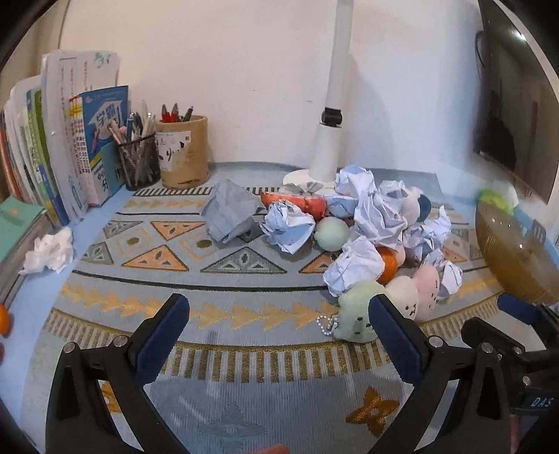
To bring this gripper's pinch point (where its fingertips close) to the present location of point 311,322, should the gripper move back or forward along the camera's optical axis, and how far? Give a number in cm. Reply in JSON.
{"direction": "forward", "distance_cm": 3.8}

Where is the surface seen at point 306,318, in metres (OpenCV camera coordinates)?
(0.024, 0.072, 0.172)

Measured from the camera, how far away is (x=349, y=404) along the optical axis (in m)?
0.110

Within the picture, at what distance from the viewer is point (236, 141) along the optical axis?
1.284 ft

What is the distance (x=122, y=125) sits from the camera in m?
0.300

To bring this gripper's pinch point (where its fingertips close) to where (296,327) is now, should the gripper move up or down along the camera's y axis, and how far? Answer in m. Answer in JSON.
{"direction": "down", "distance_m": 0.043}

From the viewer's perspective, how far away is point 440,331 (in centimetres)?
15.4

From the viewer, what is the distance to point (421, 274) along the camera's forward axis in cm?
15.6

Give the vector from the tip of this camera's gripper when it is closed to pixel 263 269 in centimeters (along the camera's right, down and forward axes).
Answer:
(-1.4, 0.1, 8.5)

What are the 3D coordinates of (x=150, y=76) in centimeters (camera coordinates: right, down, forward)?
(-25.2, -31.1, 28.4)

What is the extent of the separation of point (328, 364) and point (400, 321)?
89mm

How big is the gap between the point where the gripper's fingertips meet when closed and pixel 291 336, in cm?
5.5

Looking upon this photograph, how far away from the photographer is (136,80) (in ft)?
0.923

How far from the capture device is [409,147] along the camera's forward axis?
40.7 cm

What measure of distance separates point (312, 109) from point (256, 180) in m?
0.177

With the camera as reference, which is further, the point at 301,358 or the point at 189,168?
the point at 189,168

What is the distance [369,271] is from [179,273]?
176 millimetres

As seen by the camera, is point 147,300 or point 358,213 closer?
point 147,300

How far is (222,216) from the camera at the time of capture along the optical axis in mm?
217

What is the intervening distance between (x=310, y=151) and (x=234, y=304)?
1.118ft

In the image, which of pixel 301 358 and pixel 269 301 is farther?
pixel 269 301

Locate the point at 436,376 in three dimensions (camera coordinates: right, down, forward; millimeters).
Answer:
(50, 45, 42)

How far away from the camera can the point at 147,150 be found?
324 mm

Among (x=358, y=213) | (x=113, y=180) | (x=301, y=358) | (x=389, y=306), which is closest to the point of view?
(x=389, y=306)

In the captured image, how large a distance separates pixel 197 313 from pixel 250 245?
0.332ft

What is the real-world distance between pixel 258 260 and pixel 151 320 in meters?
0.152

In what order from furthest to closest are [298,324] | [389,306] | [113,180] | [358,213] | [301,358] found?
[113,180] → [358,213] → [298,324] → [301,358] → [389,306]
